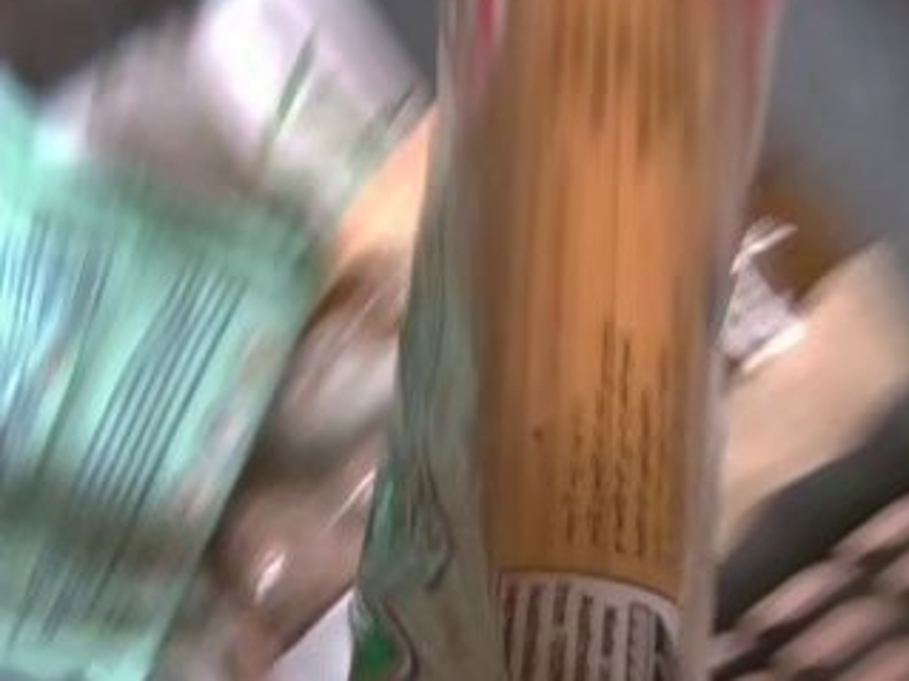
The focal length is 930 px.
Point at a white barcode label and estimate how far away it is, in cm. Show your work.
Location: (588, 625)
Edges: (501, 626), (675, 656)
Apparent size = sqrt((675 - 501)^2 + (656 - 626)^2) = 177 px
Actual size: about 1.4 cm
Distance = focal length * actual size / apparent size = 930 * 1.4 / 177 = 7.4 cm
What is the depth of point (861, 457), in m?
0.29
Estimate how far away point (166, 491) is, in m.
0.23
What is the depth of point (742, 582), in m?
0.28
